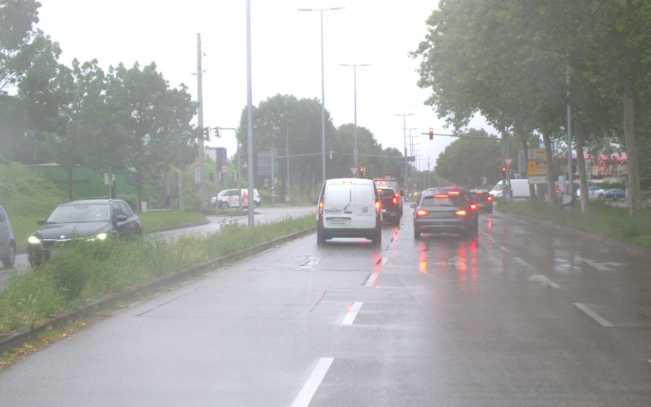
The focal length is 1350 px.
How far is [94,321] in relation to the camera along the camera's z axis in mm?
15328

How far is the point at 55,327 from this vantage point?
543 inches

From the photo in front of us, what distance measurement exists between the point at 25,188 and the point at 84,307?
52946mm

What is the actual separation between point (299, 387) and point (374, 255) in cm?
2500

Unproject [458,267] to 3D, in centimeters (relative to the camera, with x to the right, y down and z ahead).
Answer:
(403, 193, 4094)

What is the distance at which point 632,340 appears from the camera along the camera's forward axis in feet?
45.9

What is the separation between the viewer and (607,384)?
1085 cm

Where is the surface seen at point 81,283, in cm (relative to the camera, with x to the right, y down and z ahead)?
(-286, 94, 1586)

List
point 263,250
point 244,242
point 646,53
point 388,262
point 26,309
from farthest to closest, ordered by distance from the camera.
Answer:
point 646,53 → point 388,262 → point 263,250 → point 244,242 → point 26,309

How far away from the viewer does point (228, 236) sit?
2777cm

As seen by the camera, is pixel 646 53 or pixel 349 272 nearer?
pixel 349 272

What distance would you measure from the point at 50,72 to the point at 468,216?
15.2 m

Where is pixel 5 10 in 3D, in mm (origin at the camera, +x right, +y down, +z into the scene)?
(-10898, -6519, 46061)

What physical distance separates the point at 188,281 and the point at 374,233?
1447cm

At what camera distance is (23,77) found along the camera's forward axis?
160 ft

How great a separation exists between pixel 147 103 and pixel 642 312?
61.3 metres

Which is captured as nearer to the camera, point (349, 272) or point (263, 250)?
point (263, 250)

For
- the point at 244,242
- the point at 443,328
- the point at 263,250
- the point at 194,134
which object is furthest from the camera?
the point at 194,134

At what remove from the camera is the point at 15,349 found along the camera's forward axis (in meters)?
12.3

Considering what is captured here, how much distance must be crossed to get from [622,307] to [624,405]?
7804 millimetres

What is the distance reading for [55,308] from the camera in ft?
47.3

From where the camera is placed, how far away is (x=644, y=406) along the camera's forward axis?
978 cm

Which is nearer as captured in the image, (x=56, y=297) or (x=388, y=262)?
(x=56, y=297)
